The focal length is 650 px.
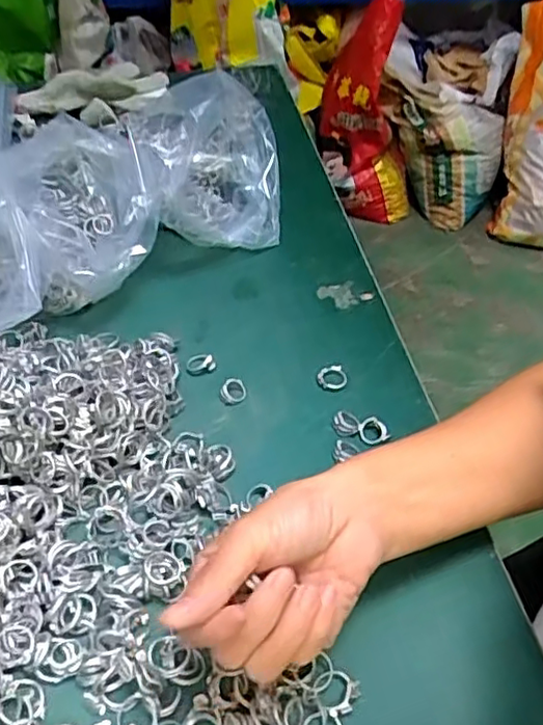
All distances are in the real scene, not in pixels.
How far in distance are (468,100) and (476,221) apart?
33.6cm

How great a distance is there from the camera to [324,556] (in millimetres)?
306

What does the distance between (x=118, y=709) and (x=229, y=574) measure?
0.110 m

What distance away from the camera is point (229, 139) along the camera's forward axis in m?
0.638

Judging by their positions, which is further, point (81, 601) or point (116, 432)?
point (116, 432)

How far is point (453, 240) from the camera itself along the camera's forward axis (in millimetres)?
1907

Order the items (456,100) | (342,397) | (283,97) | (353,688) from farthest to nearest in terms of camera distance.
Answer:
(456,100)
(283,97)
(342,397)
(353,688)

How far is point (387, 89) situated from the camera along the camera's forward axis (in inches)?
68.77

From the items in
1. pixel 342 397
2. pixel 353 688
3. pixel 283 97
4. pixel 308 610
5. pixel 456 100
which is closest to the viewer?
pixel 308 610

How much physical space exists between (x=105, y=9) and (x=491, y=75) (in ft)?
3.597

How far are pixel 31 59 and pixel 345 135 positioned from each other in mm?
798

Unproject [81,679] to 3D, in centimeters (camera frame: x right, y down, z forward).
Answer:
(-9.7, 16.3, 33.1)

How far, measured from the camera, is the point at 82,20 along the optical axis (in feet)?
4.489

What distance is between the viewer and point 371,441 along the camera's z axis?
0.440 m

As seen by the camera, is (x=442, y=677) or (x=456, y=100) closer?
(x=442, y=677)

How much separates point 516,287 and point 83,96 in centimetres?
132.6

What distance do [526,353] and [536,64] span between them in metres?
0.784

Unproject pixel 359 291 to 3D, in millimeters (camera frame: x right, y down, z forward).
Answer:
(74, -60, 550)

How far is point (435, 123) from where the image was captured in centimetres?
180.6

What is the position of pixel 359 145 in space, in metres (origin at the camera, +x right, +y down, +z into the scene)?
(0.242, -0.593, 1.796)

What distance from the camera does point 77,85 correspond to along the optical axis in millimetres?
738

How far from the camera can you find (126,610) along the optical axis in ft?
1.125

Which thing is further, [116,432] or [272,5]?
[272,5]
